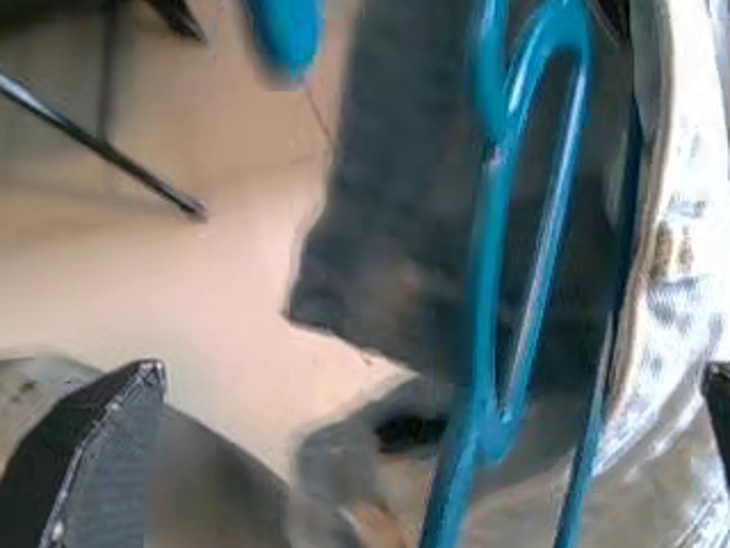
Comparing pixel (108, 466) and pixel (231, 464), the more distant object is pixel (231, 464).
Measured from the camera, pixel (110, 389) is 10.4 cm away.
The camera sees pixel (126, 485) at a depth of 9.8 cm.
The vector from pixel (126, 485) to pixel (108, 466) has a length of 0.6 cm.
From pixel (231, 464) to pixel (110, 389) it is 33.2 cm.
